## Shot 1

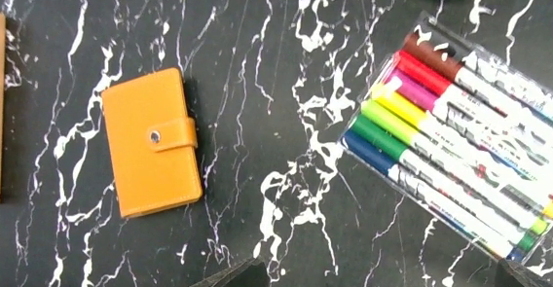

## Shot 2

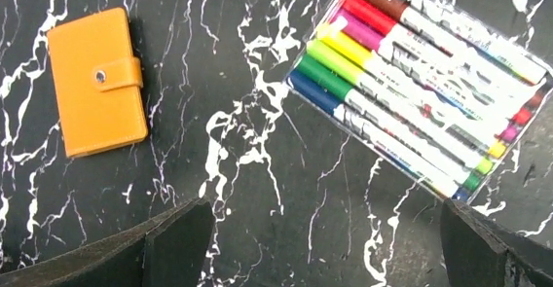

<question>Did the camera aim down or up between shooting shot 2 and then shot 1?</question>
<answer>up</answer>
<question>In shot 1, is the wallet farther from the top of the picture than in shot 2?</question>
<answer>yes</answer>
